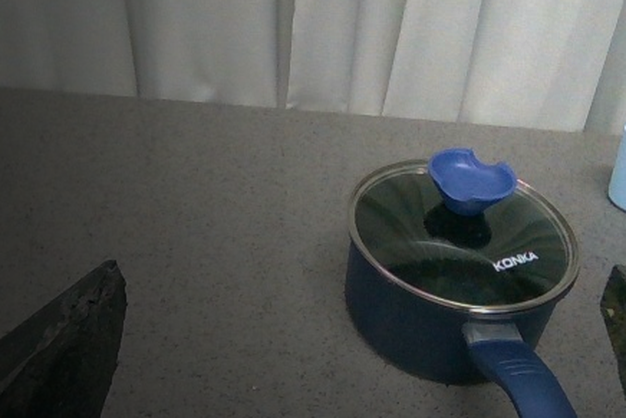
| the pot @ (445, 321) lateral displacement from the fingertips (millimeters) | right by 79 |
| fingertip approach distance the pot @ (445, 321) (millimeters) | 193 |
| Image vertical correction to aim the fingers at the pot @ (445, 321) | down |
